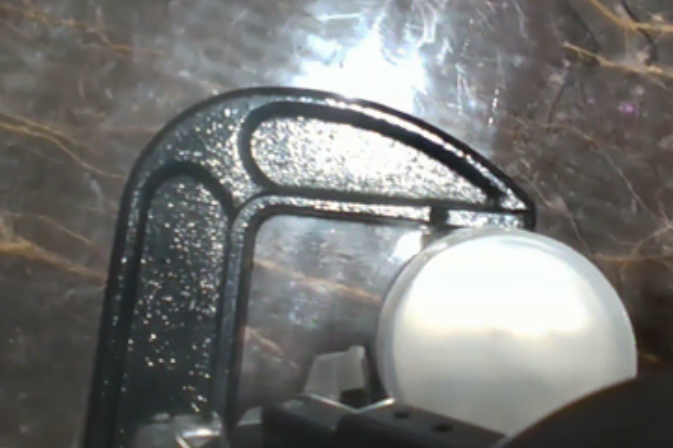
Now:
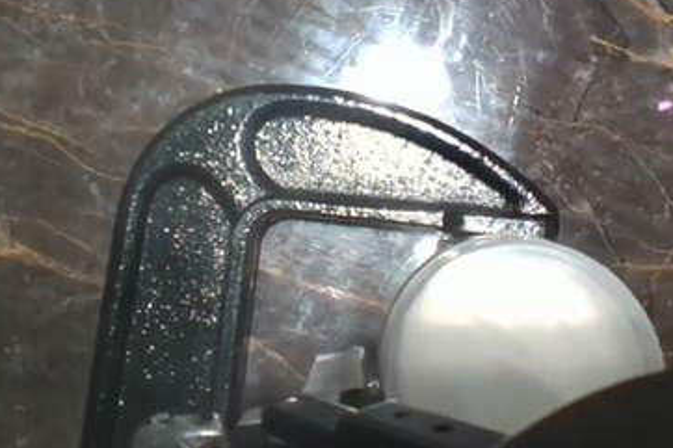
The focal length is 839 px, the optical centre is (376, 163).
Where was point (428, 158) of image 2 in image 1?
[414, 157]
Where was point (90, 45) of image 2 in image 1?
[89, 48]
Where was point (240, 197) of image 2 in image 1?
[238, 194]
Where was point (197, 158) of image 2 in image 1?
[197, 157]
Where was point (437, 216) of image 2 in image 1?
[424, 211]
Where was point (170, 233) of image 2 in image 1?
[170, 228]
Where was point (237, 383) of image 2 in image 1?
[234, 370]
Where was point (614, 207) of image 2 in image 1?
[586, 202]
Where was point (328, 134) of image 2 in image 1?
[320, 134]
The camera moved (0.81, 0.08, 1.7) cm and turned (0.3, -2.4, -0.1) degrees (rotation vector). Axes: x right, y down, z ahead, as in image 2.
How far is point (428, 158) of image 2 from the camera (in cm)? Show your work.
Match in image 1: (414, 157)
Lens distortion: small
Without the rotation = (414, 157) rotated by (-0.3, 2.4, 0.1) degrees = (449, 161)
Shift in x = 449 − 428 = 21 px
Pixels from centre = 449 − 376 = 73 px
Depth = (focal length × move right − pixels from centre × move ahead) ÷ shift = (839 × 0.81 − 73 × 1.7) ÷ 21 = (679.59 − 124.1) ÷ 21 = 555.49 ÷ 21 = 26.5 cm
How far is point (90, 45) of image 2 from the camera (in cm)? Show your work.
Match in image 1: (89, 48)
Lens distortion: small
Without the rotation = (89, 48) rotated by (-0.3, 2.4, 0.1) degrees = (128, 54)
Shift in x = 128 − 90 = 38 px
Pixels from centre = 128 − 376 = -248 px
Depth = (focal length × move right − pixels from centre × move ahead) ÷ shift = (839 × 0.81 − (-248) × 1.7) ÷ 38 = (679.59 − (-421.6)) ÷ 38 = 1101.19 ÷ 38 = 29.0 cm
